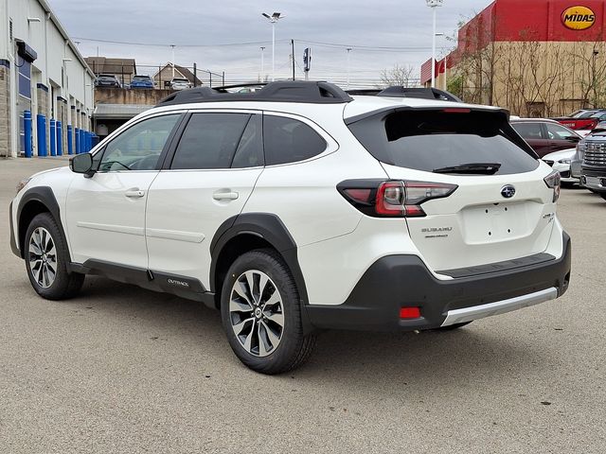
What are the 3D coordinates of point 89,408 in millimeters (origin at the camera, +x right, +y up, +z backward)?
(-1149, -976, -3799)

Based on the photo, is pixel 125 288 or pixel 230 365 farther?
pixel 125 288

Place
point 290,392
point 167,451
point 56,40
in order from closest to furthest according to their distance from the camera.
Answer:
point 167,451
point 290,392
point 56,40

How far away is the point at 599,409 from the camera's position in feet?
12.7

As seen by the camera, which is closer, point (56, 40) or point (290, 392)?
point (290, 392)

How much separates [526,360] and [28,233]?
14.4 feet

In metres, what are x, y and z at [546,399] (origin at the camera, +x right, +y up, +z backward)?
(1.38, -0.98, -4.00)

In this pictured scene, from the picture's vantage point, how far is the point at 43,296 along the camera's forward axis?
6273mm

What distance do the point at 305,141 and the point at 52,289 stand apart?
10.1ft

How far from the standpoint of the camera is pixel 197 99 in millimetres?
5184

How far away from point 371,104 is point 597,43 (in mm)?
46092

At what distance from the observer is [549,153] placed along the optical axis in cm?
1962

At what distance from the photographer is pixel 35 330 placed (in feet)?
17.3

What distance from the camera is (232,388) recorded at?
163 inches

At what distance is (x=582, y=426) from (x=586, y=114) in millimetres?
28598

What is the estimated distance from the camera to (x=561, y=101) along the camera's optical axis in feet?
151

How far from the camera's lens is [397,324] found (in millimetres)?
3770

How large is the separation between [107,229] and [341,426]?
2703mm

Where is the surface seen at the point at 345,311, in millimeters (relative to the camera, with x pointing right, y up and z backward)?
(231, -465, -3873)

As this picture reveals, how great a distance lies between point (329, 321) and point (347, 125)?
44.6 inches

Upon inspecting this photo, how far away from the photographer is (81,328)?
17.6 feet

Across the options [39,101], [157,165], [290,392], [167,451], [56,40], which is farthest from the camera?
[56,40]

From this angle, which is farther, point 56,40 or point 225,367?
point 56,40
